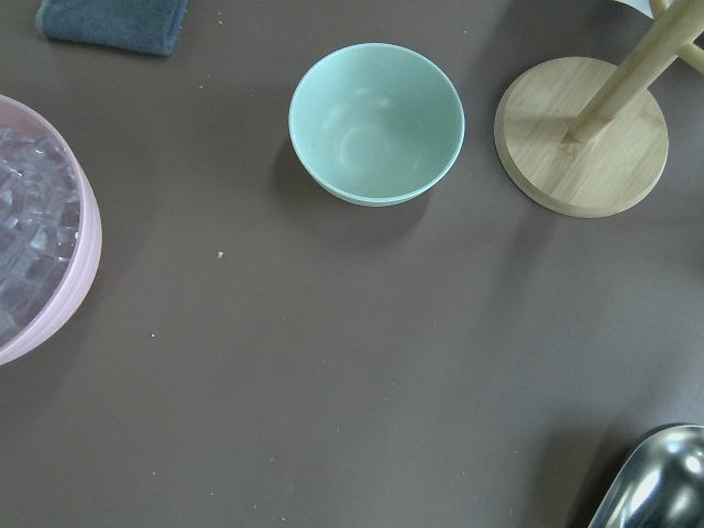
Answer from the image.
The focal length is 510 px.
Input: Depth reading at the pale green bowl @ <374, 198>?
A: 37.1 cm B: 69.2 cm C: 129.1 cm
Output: A
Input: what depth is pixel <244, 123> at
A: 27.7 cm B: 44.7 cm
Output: B
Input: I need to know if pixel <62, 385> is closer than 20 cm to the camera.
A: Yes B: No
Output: B
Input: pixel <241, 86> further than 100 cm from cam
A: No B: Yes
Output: A
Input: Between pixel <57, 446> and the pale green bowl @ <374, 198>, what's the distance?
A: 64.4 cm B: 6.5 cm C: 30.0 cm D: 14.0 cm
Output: C
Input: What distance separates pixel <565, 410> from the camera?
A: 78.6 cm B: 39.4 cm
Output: B
